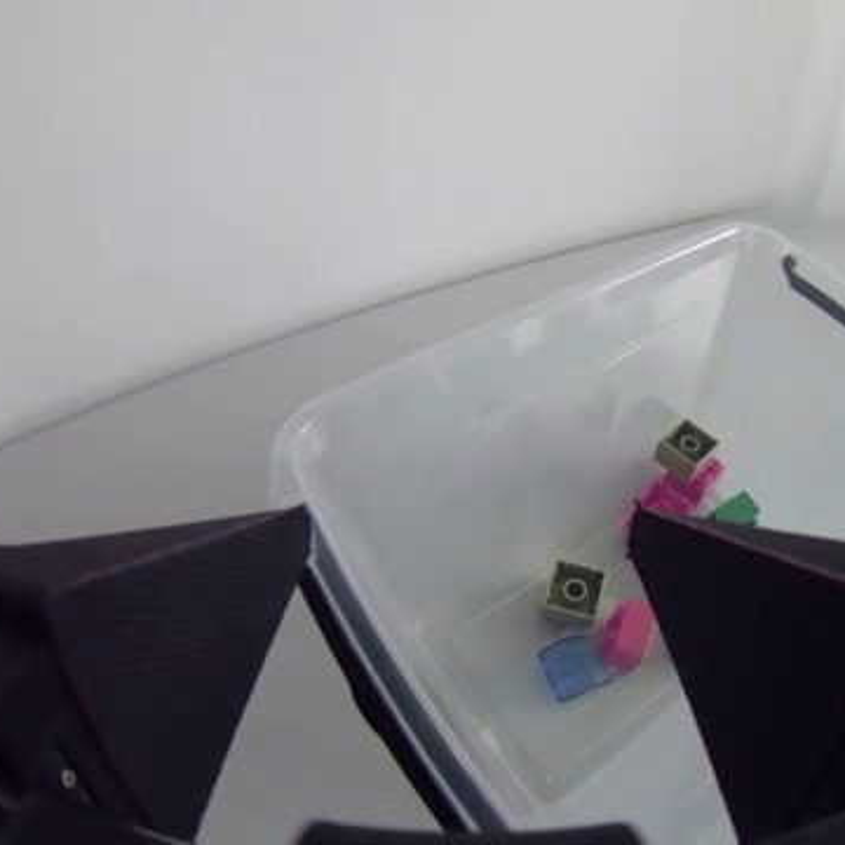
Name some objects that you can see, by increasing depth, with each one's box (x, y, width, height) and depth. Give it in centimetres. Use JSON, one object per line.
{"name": "pink toy block", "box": [601, 599, 56, 72], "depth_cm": 25.0}
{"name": "blue translucent block", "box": [540, 636, 73, 66], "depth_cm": 26.0}
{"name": "green toy block", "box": [542, 561, 64, 66], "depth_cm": 28.5}
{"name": "green toy block", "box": [711, 491, 49, 35], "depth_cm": 29.7}
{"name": "pink toy block", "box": [638, 481, 57, 35], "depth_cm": 32.4}

